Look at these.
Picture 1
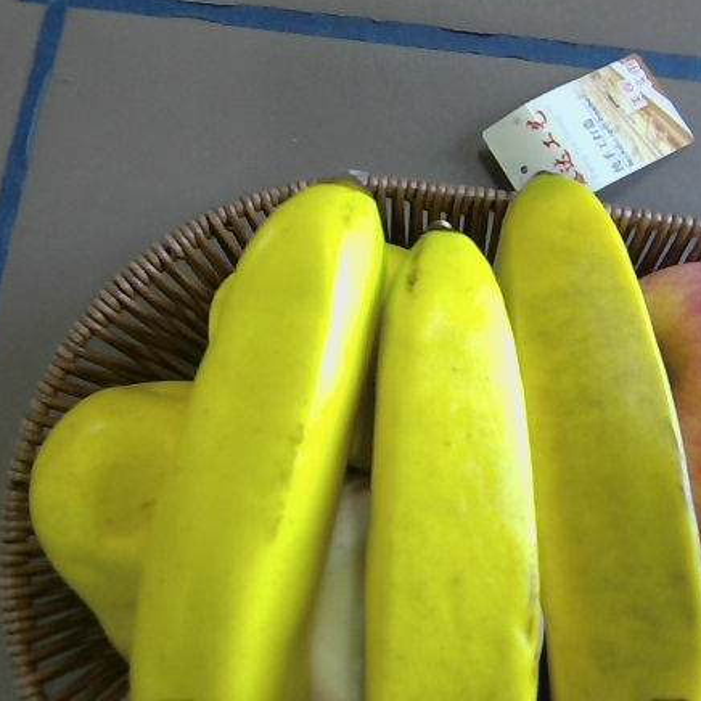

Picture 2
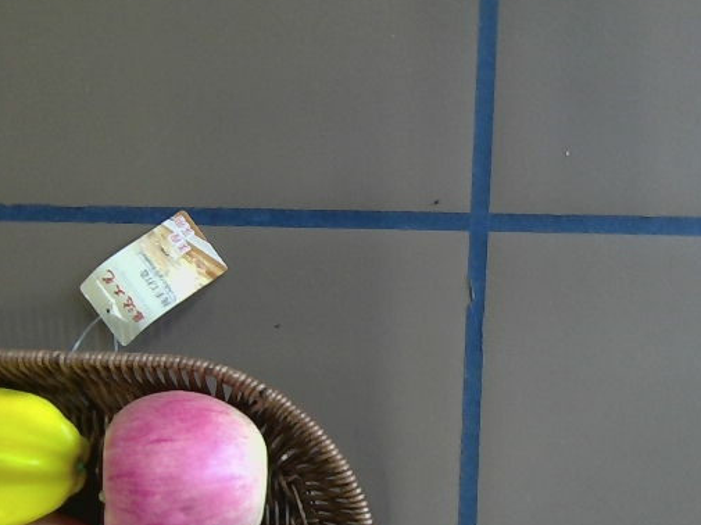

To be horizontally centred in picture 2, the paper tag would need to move right.
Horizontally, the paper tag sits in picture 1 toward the right.
